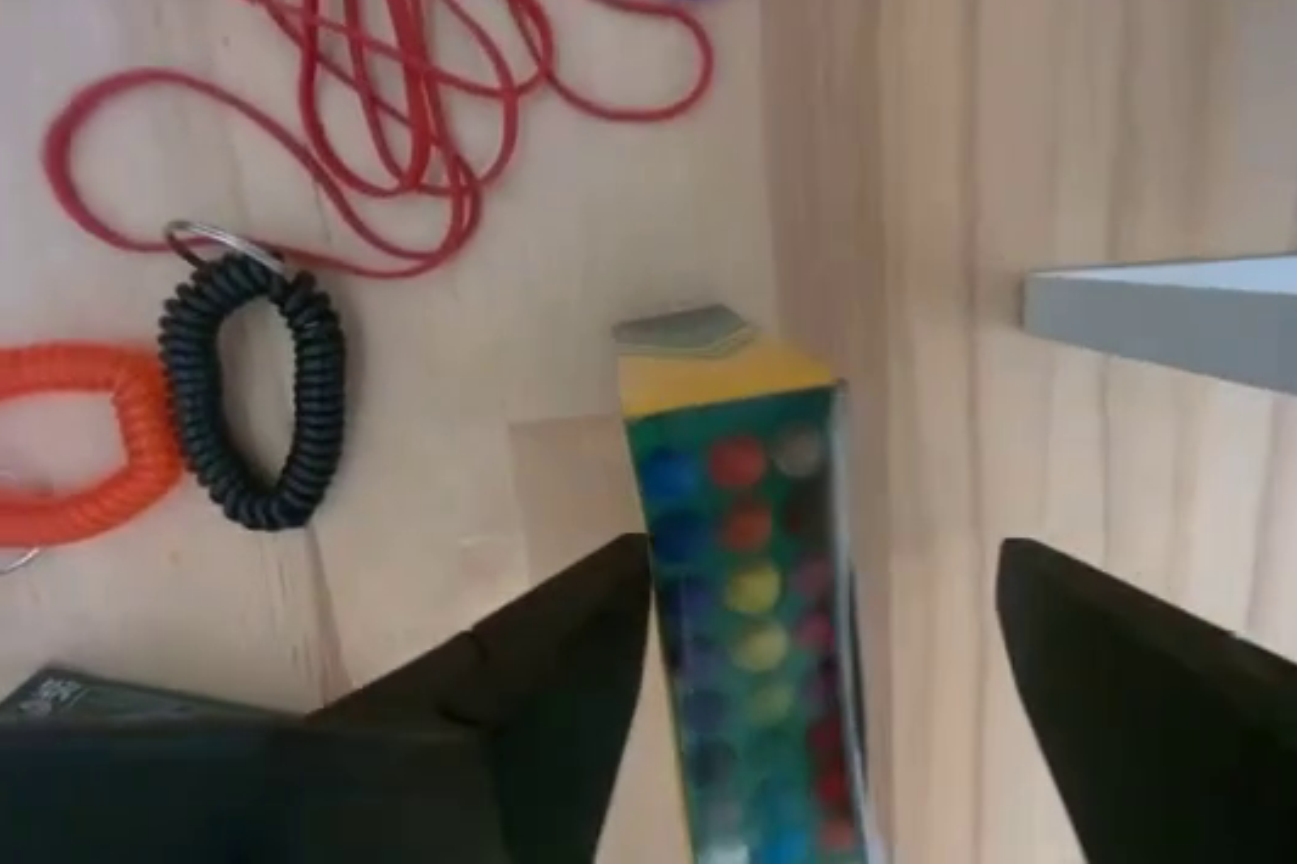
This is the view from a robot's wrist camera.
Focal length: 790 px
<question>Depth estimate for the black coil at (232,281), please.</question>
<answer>15.5 cm</answer>
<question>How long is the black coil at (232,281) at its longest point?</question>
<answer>5.8 cm</answer>
